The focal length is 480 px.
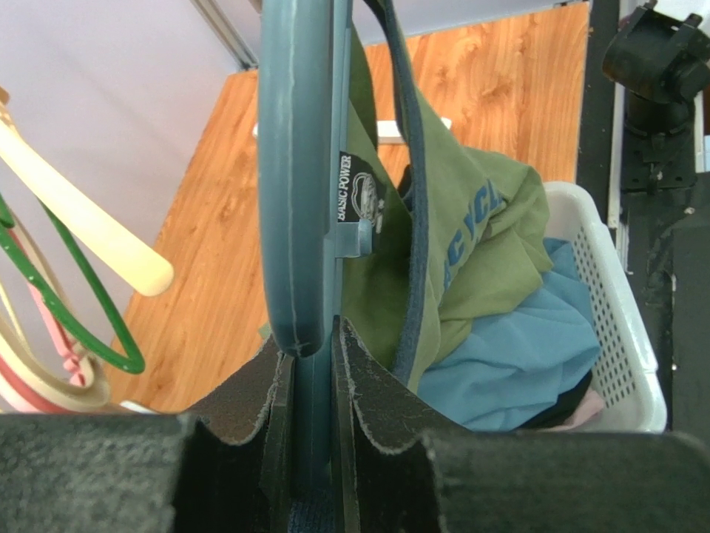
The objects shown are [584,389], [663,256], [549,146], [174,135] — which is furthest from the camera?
[174,135]

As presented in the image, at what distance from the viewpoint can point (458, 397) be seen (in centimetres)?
40.3

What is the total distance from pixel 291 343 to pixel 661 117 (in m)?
0.611

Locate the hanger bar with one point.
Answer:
[302,166]

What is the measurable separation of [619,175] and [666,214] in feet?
0.240

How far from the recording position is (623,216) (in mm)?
575

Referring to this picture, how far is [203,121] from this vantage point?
99.4 centimetres

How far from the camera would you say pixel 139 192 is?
858mm

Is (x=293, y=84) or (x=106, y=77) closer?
(x=293, y=84)

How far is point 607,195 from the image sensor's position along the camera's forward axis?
597mm

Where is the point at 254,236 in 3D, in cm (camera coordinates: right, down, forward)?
(-16.9, -5.0, 79.6)

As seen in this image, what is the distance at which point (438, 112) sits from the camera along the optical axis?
29.89 inches

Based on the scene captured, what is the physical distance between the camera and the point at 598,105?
2.156 ft

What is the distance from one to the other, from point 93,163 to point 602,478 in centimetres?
89.0

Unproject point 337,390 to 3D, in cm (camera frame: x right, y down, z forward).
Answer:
(-0.4, 2.5, 9.7)

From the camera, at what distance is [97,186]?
2.570 feet

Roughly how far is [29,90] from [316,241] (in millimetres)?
805

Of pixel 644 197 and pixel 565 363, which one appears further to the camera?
pixel 644 197
